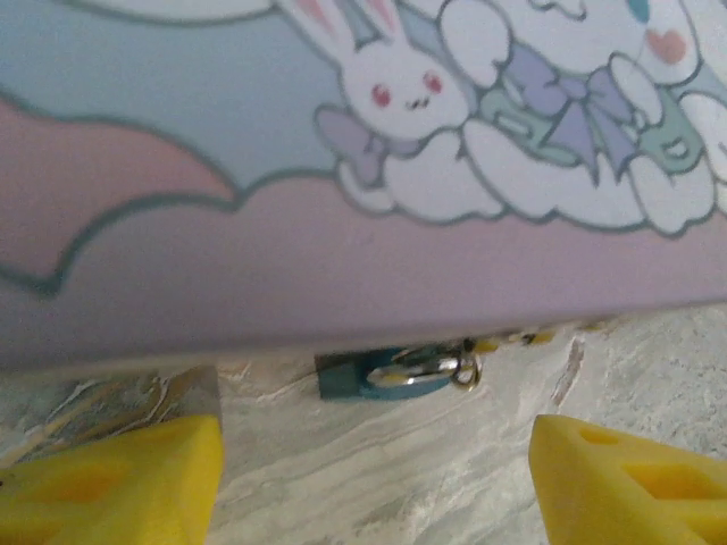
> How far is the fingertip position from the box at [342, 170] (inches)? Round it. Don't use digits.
Three inches.
